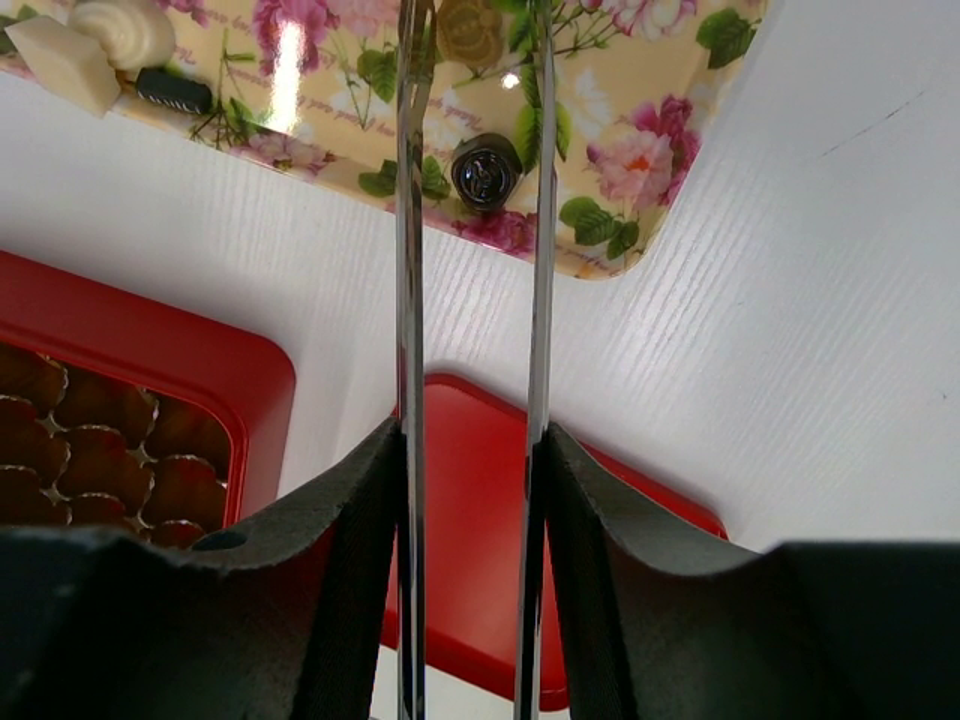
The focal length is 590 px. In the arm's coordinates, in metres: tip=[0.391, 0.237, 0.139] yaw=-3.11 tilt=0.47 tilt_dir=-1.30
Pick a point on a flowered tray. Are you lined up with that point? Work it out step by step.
Flowered tray: pixel (297, 71)
Going straight down, the gripper lands at: (509, 290)
Offset right in the image ~ -0.083 m
Offset up in the image ~ 0.087 m
Image right, in the arm's axes = (cos(yaw), sin(yaw)) = (cos(-3.11), sin(-3.11)) = (-1.000, -0.032)
Image up, in the arm's axes = (-sin(yaw), cos(yaw)) = (0.032, -1.000)
Move = offset right * image right + offset up * image up = -0.083 * (-1.000, -0.032) + 0.087 * (0.032, -1.000) = (0.086, -0.084) m
Target = tip + move = (0.391, 0.237) + (0.086, -0.084) = (0.477, 0.153) m
Distance to move = sqrt(0.086**2 + (-0.084)**2) = 0.120 m
Lined up (within 0.02 m)? 0.120 >= 0.02, so no
